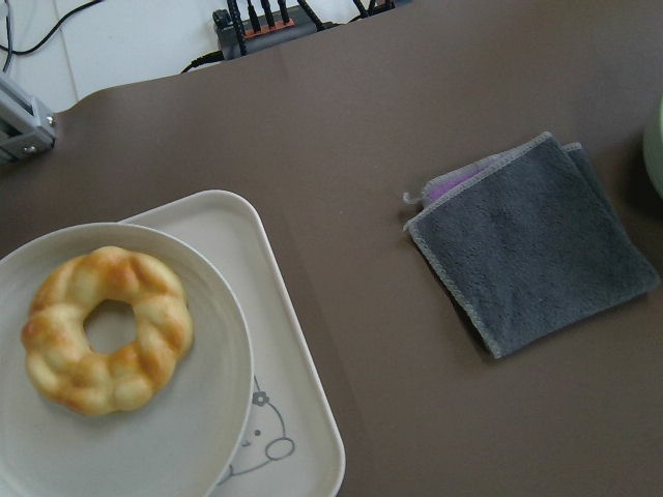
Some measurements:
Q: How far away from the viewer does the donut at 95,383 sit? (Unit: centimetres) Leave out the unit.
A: 29.2
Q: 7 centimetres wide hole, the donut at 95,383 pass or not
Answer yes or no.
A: No
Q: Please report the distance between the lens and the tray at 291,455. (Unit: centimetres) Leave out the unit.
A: 29.9
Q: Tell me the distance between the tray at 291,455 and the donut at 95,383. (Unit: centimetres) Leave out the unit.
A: 12.8
